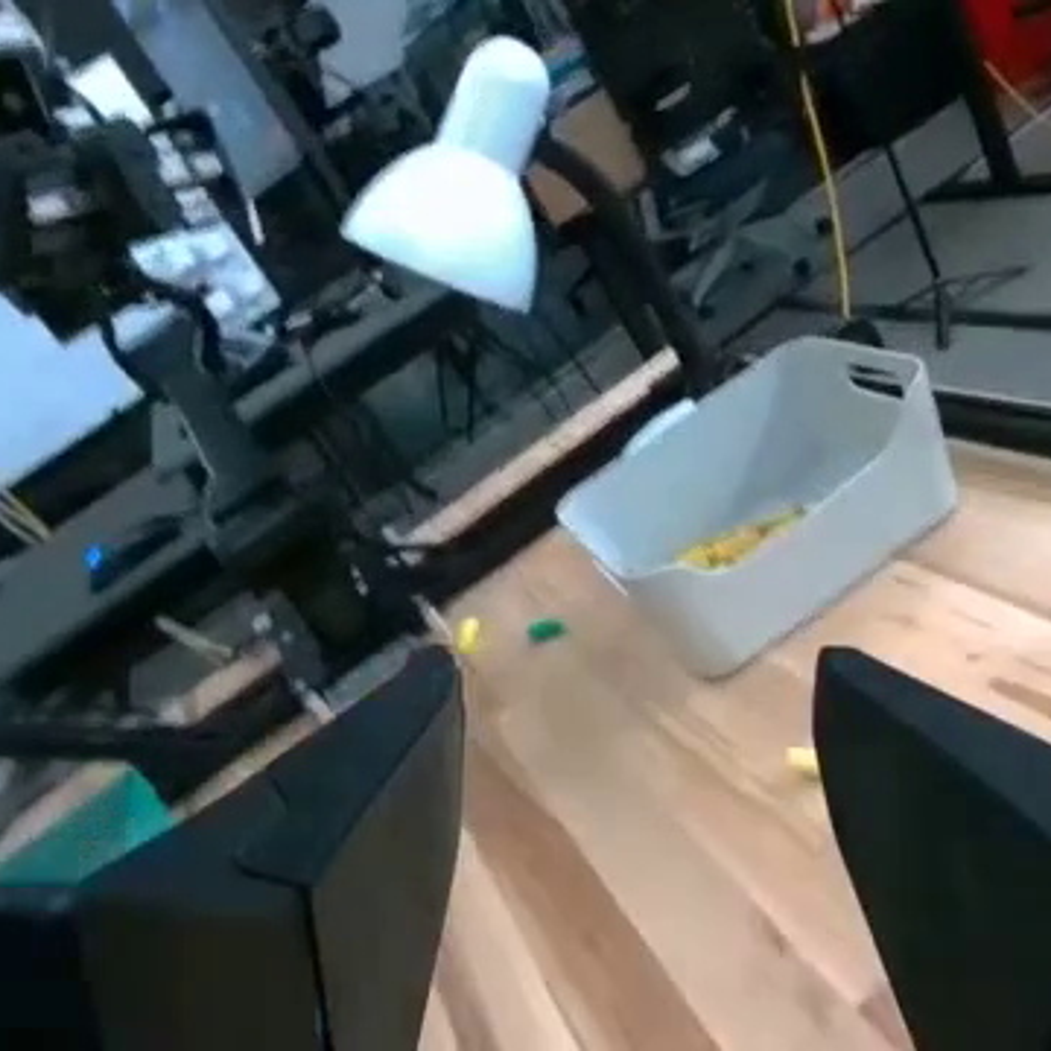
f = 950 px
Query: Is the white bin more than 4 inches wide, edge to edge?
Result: Yes
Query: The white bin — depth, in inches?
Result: Depth: 23.9 inches.
